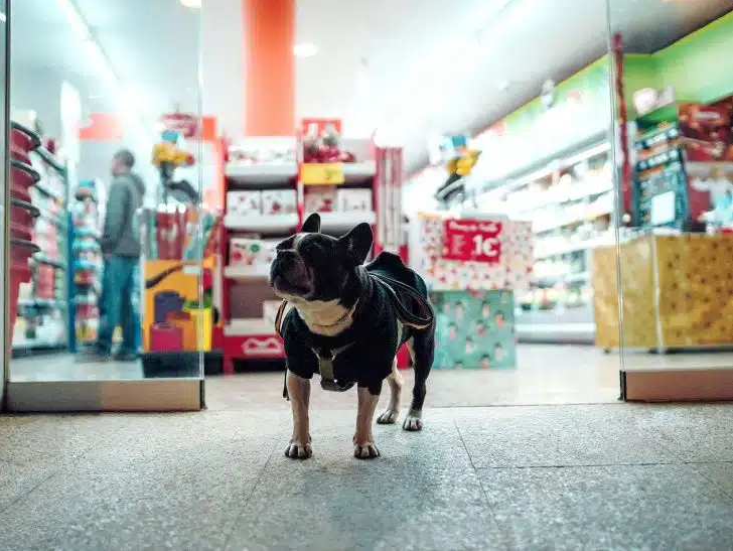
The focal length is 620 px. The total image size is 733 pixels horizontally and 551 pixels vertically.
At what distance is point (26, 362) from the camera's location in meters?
2.85

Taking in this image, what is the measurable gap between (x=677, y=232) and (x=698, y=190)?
16.1 inches

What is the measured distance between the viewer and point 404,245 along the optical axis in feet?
15.0

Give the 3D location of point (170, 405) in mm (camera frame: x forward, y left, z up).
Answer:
(2592, 822, -545)

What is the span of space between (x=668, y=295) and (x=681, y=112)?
1346 millimetres

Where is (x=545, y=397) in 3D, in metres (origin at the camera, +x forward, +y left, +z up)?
(2.85, -0.82, -0.56)

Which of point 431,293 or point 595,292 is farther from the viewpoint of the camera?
point 595,292

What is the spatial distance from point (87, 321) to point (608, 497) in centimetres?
597

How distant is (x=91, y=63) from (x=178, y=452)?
3.72m

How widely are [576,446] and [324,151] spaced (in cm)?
322

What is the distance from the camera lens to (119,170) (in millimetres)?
5019

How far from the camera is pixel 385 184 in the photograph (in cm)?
451

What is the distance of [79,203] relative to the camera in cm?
685

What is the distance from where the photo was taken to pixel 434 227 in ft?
14.0

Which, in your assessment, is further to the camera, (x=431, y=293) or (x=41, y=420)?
(x=431, y=293)

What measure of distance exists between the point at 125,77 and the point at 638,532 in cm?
541

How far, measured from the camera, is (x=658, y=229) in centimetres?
483

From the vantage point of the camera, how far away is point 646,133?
459 centimetres

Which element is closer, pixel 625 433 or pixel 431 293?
pixel 625 433

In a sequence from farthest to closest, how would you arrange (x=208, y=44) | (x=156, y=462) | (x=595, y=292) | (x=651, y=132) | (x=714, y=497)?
(x=208, y=44), (x=595, y=292), (x=651, y=132), (x=156, y=462), (x=714, y=497)

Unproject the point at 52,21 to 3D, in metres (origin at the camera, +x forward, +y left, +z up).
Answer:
(3.42, 1.74, 1.41)

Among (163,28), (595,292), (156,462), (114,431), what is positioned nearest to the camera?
(156,462)

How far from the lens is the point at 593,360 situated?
4973 millimetres
